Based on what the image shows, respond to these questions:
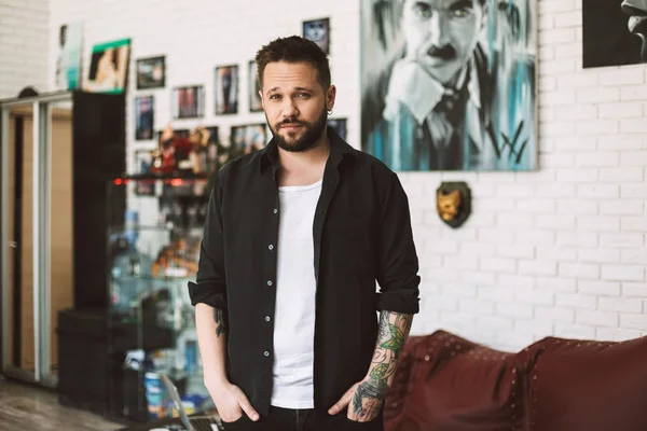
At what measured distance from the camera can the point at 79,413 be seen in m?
5.51

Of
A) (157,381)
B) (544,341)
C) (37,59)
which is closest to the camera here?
(544,341)

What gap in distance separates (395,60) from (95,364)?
2.97 metres

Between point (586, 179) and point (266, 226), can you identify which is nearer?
point (266, 226)

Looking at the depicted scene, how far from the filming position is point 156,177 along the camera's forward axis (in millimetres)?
5105

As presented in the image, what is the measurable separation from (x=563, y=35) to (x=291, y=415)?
248 cm

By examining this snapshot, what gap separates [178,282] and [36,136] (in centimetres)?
194

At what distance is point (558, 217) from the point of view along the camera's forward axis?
12.2ft

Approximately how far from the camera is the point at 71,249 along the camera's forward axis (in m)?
6.33

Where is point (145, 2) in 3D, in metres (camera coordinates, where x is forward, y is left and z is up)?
(5.87, 1.32, 1.57)

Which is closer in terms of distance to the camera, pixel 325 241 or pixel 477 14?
pixel 325 241

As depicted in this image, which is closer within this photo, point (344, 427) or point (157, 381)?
point (344, 427)

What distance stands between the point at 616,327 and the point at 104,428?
129 inches

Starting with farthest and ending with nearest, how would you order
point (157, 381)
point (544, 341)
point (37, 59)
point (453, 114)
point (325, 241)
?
point (37, 59) > point (157, 381) > point (453, 114) > point (544, 341) > point (325, 241)

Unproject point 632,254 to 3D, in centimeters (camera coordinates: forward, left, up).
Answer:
(349, -136, -17)

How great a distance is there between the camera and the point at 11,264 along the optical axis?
6344 millimetres

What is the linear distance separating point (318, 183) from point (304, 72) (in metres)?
0.29

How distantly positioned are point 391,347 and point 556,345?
1599 mm

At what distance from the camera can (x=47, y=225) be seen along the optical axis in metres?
6.20

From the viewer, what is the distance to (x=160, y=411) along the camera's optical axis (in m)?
5.18

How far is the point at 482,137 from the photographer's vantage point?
397cm

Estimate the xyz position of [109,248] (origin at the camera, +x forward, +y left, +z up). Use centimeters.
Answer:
(544, 146, -22)

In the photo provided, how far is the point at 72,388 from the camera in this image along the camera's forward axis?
5633 mm
